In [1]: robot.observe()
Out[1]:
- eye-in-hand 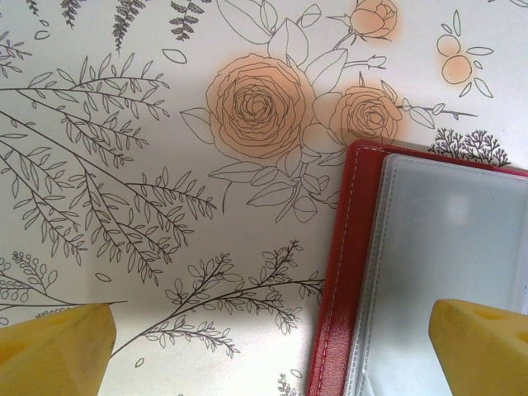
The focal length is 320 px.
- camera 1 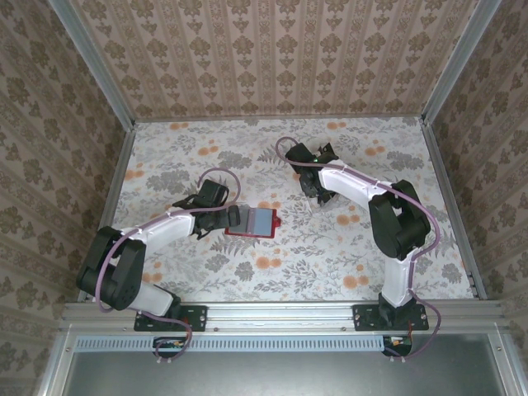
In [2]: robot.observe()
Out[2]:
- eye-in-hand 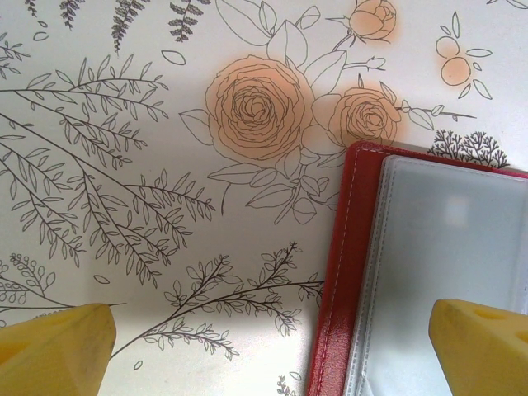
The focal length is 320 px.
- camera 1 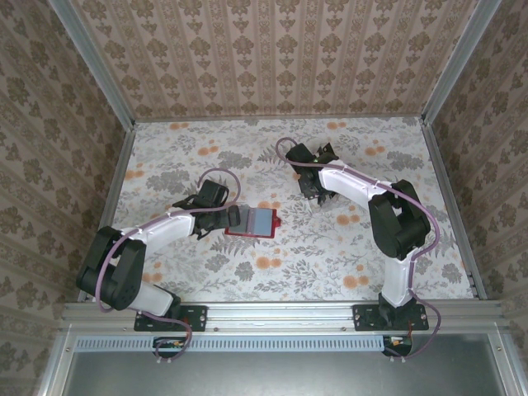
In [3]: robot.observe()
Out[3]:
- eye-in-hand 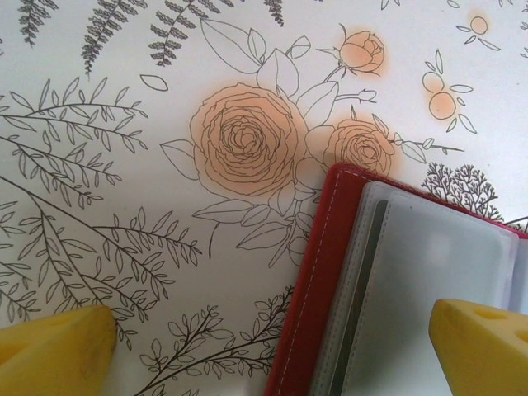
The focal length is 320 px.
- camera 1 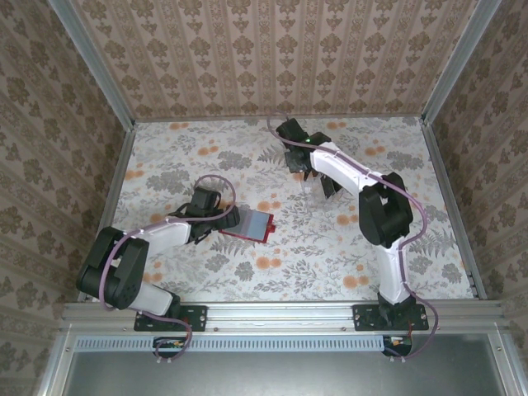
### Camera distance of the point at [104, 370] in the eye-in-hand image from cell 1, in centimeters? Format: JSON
{"result_cm": 9.0}

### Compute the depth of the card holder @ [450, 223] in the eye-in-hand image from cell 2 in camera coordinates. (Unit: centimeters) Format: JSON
{"result_cm": 12.2}

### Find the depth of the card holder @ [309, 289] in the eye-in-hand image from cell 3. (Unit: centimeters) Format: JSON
{"result_cm": 10.7}

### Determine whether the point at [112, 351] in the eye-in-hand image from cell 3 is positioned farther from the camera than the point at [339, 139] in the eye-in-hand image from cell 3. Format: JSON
{"result": false}

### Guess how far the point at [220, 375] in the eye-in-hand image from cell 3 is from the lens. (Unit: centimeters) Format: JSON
{"result_cm": 10.1}

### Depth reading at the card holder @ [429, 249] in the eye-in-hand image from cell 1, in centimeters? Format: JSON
{"result_cm": 12.2}

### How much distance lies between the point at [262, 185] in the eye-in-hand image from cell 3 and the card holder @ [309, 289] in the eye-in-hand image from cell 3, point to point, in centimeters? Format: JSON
{"result_cm": 3.8}

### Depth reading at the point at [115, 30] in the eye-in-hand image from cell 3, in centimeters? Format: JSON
{"result_cm": 10.3}

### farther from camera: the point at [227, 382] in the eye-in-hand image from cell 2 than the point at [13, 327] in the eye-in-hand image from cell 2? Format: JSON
{"result": true}

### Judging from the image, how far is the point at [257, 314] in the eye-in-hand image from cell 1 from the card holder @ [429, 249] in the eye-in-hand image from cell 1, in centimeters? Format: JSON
{"result_cm": 7.0}

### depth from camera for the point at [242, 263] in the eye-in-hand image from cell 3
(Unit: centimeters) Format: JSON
{"result_cm": 10.5}

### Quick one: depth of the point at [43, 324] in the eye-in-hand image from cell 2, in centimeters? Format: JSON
{"result_cm": 7.7}

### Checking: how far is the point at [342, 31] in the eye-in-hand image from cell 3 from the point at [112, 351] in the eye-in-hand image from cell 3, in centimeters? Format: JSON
{"result_cm": 13.4}

